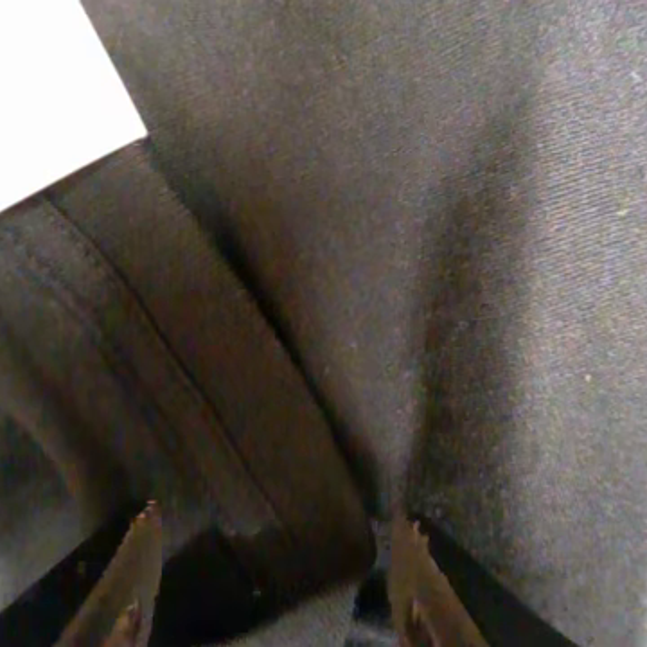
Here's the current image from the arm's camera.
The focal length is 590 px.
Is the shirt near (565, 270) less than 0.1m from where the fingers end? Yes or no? yes
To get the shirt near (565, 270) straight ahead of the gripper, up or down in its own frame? up
